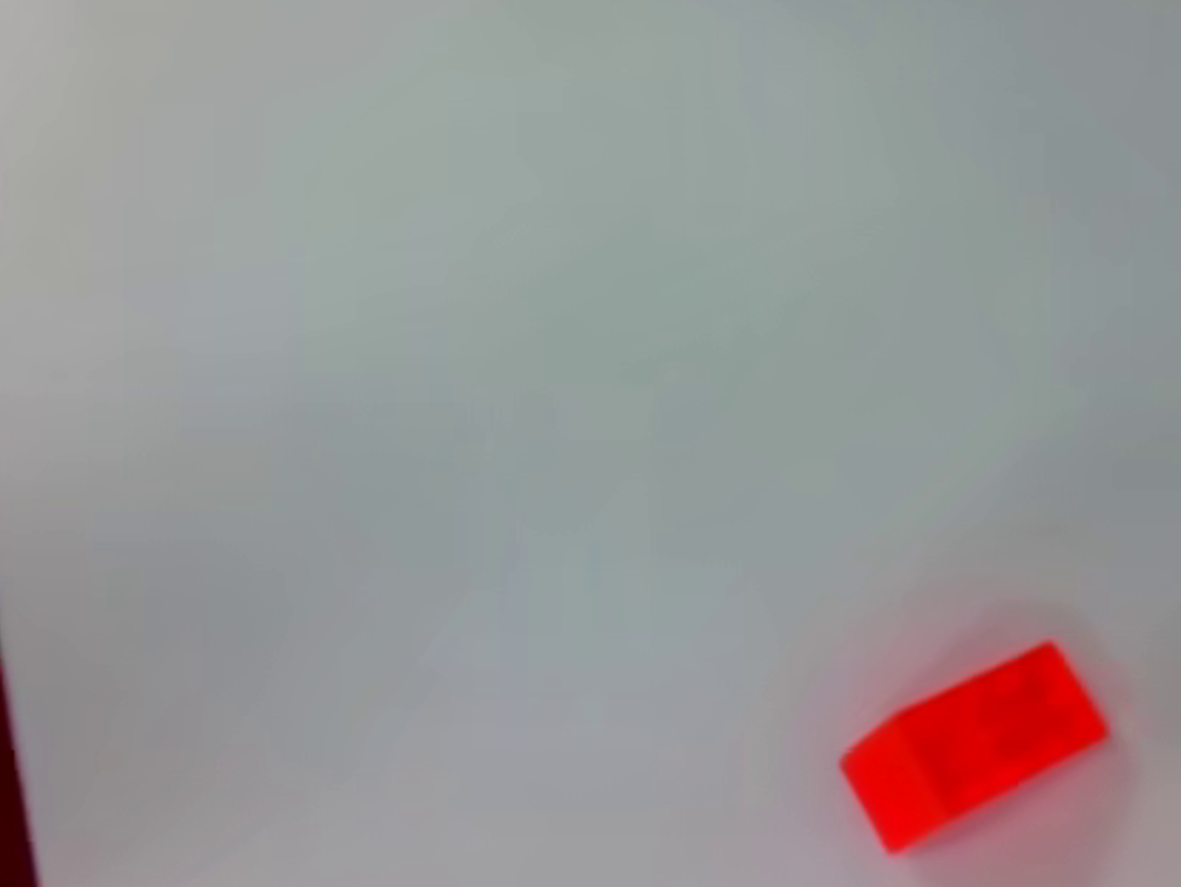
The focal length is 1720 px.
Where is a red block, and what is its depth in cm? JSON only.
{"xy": [968, 745], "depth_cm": 23.7}
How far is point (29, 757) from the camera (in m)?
0.277
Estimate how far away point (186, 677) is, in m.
0.276
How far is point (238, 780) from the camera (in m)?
0.270
